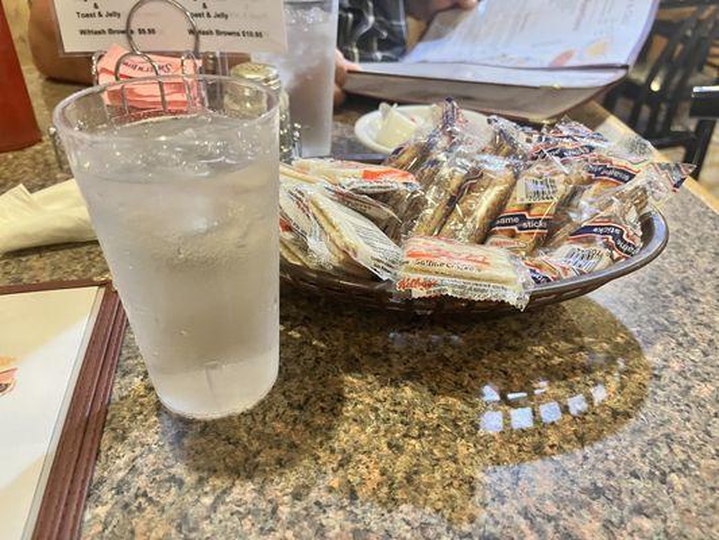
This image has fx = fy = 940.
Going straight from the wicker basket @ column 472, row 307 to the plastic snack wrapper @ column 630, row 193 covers 0.129 m.
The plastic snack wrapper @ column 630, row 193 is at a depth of 0.527 m.
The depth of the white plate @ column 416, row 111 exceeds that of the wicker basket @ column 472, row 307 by 0.331 m.
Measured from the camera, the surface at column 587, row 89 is 0.794 m away.
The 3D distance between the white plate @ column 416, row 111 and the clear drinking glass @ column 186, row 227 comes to 0.433 m.
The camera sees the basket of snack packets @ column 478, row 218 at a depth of 0.515 m.
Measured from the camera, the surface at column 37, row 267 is 0.557 m away.
